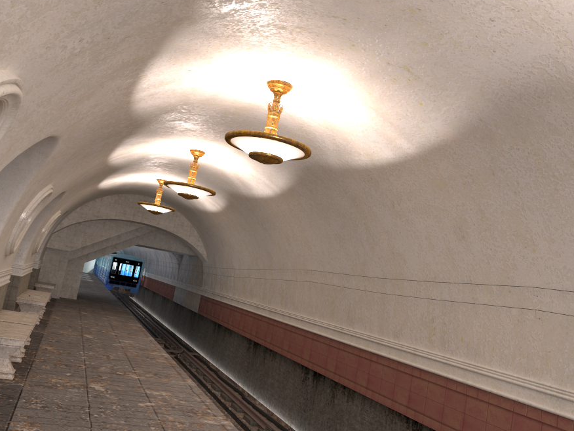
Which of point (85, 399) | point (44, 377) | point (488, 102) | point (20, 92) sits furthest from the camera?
point (44, 377)

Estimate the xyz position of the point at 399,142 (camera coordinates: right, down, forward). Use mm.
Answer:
(1331, -869, 6841)

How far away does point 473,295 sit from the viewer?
22.8ft

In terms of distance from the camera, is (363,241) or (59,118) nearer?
(59,118)

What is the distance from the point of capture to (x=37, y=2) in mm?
2831

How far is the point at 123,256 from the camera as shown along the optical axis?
38.7m

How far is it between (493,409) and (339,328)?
4.15 metres

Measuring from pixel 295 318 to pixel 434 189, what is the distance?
6213mm

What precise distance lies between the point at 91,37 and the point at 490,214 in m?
4.43

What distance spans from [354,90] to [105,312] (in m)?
14.5

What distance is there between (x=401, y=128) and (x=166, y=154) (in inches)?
257

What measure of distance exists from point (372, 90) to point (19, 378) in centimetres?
565

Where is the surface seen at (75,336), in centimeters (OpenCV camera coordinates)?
(-435, 249, 1207)

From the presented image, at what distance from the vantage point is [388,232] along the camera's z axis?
8500 millimetres

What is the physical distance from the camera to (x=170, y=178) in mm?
15354

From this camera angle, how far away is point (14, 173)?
7.03 metres

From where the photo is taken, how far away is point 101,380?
8.24m

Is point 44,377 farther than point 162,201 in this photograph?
No

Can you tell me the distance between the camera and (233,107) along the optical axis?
7940 millimetres

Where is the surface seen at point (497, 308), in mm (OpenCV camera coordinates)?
(2398, 1059, 6562)

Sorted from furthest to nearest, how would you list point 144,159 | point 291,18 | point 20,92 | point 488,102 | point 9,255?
point 144,159 → point 9,255 → point 488,102 → point 291,18 → point 20,92

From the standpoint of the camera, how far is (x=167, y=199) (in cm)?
1951

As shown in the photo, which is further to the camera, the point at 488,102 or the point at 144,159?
the point at 144,159
